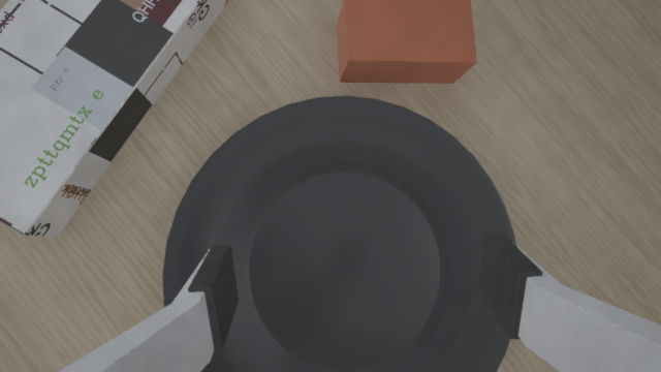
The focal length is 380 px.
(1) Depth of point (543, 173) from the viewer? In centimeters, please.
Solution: The depth is 27.7cm.
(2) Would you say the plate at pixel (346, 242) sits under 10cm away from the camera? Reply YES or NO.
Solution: NO
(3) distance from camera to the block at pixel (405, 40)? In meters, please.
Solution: It's about 0.239m away.
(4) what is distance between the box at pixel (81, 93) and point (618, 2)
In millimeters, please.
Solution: About 389mm, straight-line.
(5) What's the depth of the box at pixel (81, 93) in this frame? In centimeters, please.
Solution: It's roughly 21.0cm from the lens.
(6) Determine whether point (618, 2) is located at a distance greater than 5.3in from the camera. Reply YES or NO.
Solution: YES
